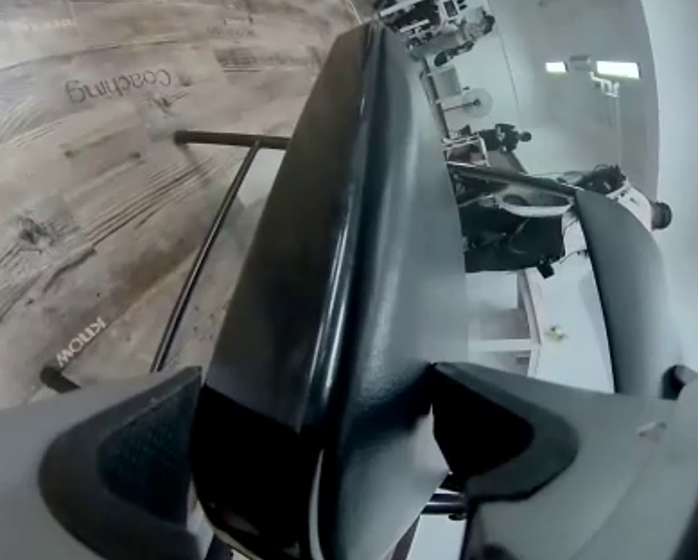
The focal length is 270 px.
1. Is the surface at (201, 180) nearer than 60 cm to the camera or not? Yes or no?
Yes
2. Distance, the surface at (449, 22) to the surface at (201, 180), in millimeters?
Best guess: 5399 mm.
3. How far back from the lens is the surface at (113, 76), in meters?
0.264 m.
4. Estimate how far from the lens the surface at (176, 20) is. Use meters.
It's 0.341 m away.
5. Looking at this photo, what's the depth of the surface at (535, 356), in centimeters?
158.5 cm from the camera.
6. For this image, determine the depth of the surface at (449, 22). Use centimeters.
326.4 cm from the camera.
